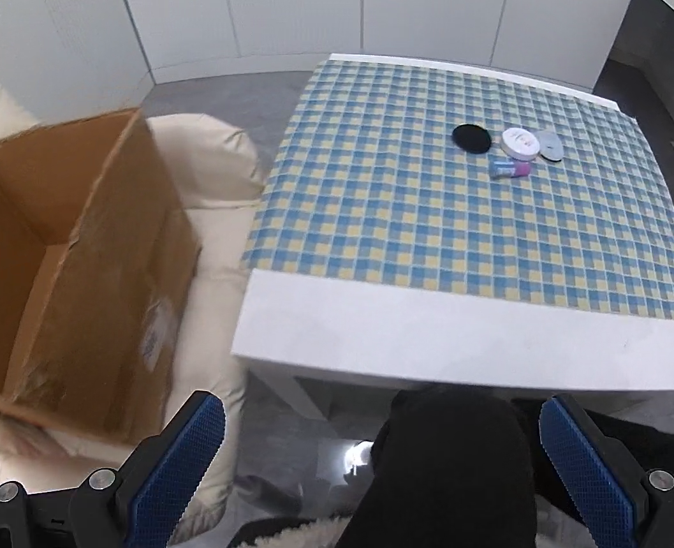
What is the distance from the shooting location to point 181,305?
1.427 ft

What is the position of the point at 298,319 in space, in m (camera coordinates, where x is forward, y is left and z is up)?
(0.384, 0.038, -0.045)

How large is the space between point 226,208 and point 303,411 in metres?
0.403

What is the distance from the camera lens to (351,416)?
0.781 m

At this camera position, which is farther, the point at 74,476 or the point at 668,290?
the point at 668,290

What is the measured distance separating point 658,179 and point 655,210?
82 millimetres

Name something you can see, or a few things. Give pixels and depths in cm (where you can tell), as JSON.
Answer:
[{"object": "grey lid", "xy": [551, 145], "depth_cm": 47.5}, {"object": "cream chair", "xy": [218, 155], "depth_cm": 46.2}, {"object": "cardboard box", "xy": [33, 270]}, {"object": "checked table", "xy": [447, 314], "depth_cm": 37.6}, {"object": "small pink-and-blue tube", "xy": [511, 169], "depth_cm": 44.5}]

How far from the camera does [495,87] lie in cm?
56.0

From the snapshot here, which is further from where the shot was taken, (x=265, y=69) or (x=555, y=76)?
(x=265, y=69)

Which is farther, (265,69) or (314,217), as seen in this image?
(265,69)

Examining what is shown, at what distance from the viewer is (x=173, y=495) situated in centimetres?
7.7

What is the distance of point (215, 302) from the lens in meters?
0.458

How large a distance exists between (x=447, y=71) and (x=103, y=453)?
74.3 centimetres

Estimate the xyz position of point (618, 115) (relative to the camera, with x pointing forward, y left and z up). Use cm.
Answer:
(53.2, -49.8, 29.7)

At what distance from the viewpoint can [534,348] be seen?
35.1 cm

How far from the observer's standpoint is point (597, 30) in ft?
3.104

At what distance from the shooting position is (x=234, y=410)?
0.412 m

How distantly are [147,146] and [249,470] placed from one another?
664mm
